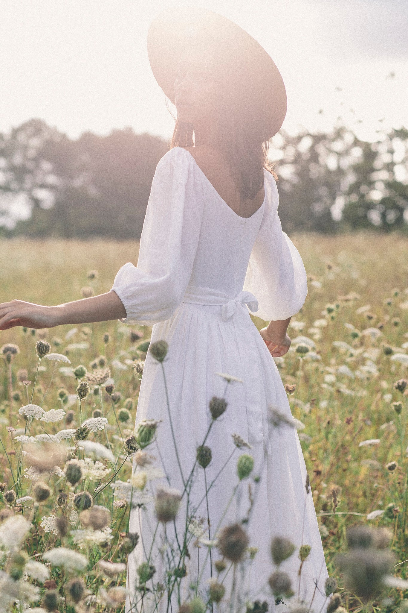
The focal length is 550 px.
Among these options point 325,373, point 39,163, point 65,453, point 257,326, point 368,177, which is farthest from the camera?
point 39,163

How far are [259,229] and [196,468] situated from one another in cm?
74

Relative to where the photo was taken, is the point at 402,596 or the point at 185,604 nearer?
the point at 185,604

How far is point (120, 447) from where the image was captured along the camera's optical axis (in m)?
2.20

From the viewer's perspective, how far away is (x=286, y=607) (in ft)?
4.72

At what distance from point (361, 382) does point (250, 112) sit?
6.87ft

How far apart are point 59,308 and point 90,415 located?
1.42 meters

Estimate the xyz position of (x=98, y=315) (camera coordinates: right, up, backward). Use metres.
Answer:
(-0.23, -0.02, -1.21)

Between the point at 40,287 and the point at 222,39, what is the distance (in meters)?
5.57

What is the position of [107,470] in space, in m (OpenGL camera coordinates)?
(-0.19, -0.32, -1.08)

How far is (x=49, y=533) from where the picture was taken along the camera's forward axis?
1300 mm

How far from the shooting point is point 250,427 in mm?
1394

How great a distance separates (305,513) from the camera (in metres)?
1.51

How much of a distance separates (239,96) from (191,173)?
0.29 m

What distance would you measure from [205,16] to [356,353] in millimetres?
1625

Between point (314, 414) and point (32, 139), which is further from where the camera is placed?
point (32, 139)

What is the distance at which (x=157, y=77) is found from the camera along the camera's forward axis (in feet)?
5.44

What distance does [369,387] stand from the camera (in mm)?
2992

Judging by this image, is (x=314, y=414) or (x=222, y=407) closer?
(x=222, y=407)

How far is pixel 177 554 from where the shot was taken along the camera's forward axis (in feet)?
3.63

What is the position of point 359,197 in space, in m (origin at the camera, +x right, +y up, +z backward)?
(5.38, 3.78, -19.02)

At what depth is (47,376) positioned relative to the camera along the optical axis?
3.34 meters

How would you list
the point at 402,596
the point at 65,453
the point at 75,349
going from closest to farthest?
the point at 65,453 < the point at 402,596 < the point at 75,349
